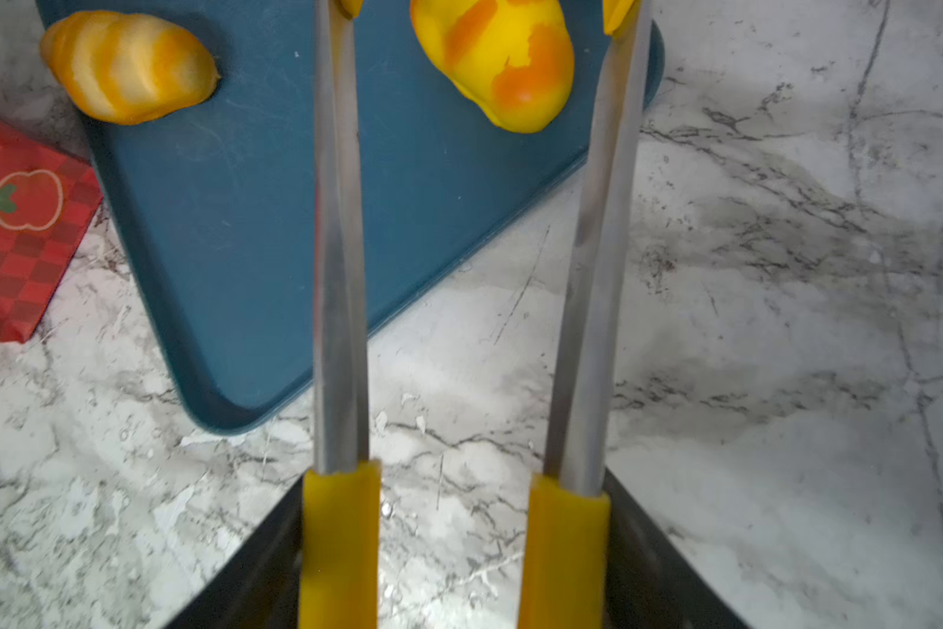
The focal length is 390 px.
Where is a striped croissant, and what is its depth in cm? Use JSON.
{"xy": [132, 66], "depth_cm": 20.8}
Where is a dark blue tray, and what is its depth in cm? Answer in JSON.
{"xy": [207, 177], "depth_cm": 22.4}
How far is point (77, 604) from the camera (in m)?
0.197
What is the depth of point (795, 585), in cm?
12.9
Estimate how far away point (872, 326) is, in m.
0.137
